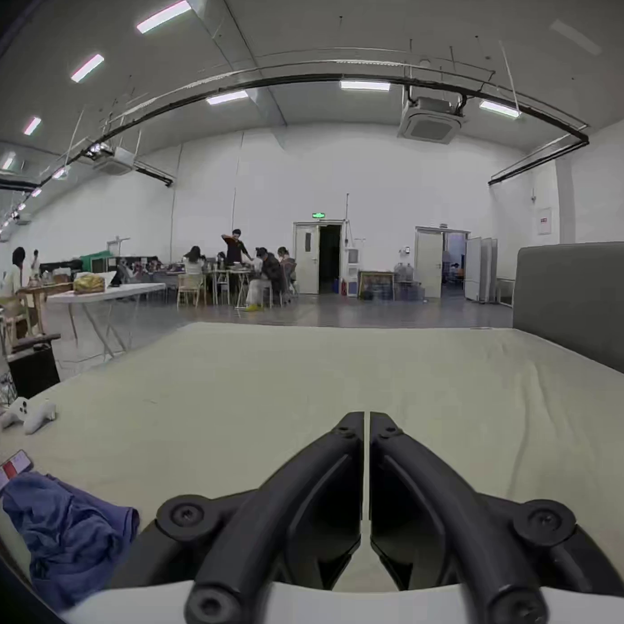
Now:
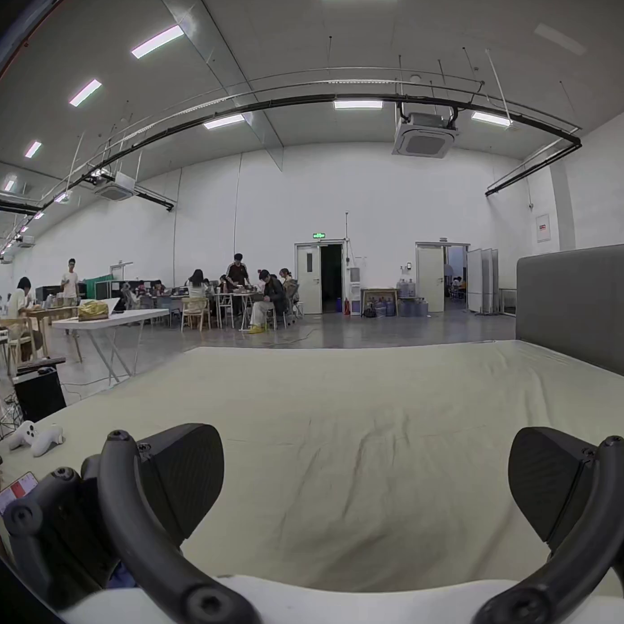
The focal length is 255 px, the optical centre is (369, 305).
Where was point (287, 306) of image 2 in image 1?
[284, 285]
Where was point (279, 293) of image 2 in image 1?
[277, 271]
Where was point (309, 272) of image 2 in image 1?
[307, 252]
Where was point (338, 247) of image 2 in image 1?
[337, 228]
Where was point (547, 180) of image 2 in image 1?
[551, 174]
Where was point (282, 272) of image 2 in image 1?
[280, 251]
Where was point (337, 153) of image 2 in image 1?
[341, 133]
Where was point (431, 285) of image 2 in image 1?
[429, 271]
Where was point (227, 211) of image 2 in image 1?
[227, 188]
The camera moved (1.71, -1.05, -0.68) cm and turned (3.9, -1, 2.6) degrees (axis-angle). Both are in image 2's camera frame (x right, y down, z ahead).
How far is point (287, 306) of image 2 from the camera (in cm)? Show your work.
In image 1: (284, 285)
Lens distortion: small
Without the rotation = (284, 285) rotated by (-3.9, 1, -2.6) degrees = (289, 306)
Disparity in x = 289 - 287 = 2 px, too small to triangulate
Depth ≈ 524.9 cm
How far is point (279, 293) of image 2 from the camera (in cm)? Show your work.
In image 1: (277, 271)
Lens distortion: small
Without the rotation = (277, 271) rotated by (-3.9, 1, -2.6) degrees = (282, 293)
Disparity in x = 282 - 279 = 3 px, too small to triangulate
Depth ≈ 485.5 cm
